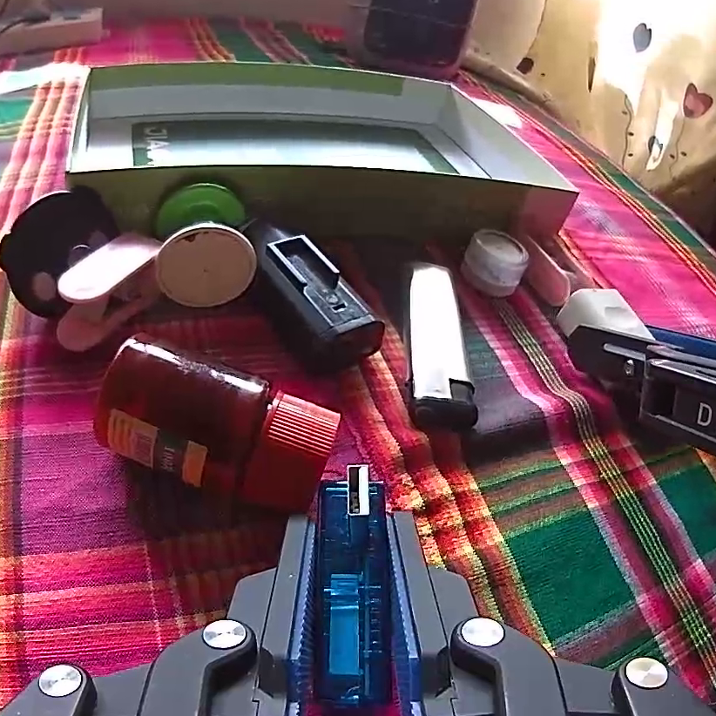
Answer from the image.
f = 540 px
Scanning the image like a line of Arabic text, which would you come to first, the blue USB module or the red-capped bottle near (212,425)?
the blue USB module

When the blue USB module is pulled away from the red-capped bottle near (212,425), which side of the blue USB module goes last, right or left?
left

